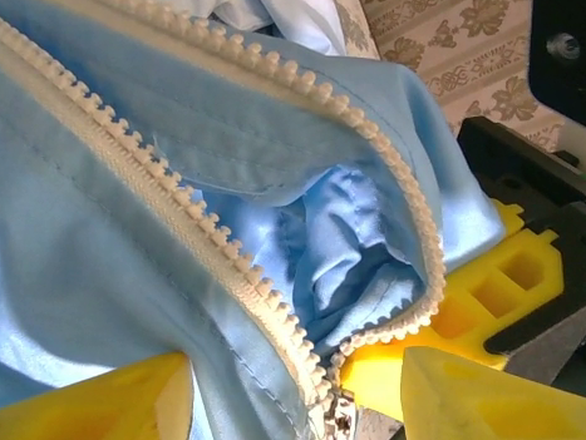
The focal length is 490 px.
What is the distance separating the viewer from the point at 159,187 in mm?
88

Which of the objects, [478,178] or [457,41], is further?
[457,41]

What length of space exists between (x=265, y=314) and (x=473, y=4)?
2.558 feet

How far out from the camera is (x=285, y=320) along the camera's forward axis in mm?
87

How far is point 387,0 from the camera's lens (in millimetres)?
805

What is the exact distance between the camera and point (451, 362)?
83 millimetres

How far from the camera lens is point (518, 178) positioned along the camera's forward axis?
150 millimetres

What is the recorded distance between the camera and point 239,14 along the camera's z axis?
40.8 cm

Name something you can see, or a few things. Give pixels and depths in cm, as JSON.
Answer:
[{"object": "metal slider", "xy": [343, 414], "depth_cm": 11.3}]

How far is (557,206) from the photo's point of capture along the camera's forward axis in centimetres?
14.4

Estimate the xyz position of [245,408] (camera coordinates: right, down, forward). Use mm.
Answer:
(-9, 35, 94)

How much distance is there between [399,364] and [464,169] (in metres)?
0.048

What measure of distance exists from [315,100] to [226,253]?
0.031 m

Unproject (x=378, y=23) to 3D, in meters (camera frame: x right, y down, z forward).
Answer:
(0.145, -0.336, 0.816)

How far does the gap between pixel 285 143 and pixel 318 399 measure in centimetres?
5.1

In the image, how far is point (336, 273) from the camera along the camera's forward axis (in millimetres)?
112

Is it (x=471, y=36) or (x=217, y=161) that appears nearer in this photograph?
(x=217, y=161)
